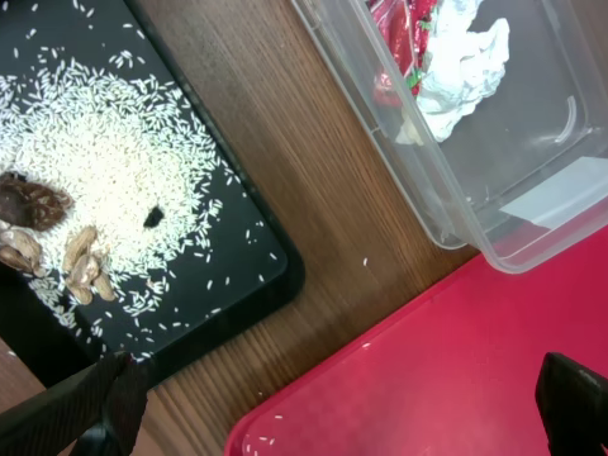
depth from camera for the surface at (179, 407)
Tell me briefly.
Measured from the camera, the surface at (179, 407) is 335 millimetres away.
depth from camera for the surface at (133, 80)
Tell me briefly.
Measured from the camera, the surface at (133, 80) is 290 millimetres away.
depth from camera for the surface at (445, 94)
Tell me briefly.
Measured from the camera, the surface at (445, 94) is 284 millimetres away.
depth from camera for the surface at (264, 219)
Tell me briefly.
Measured from the camera, the surface at (264, 219) is 314 millimetres away.
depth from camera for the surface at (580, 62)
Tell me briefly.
Measured from the camera, the surface at (580, 62) is 311 millimetres away.
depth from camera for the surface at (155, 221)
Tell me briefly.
Measured from the camera, the surface at (155, 221) is 306 millimetres away.
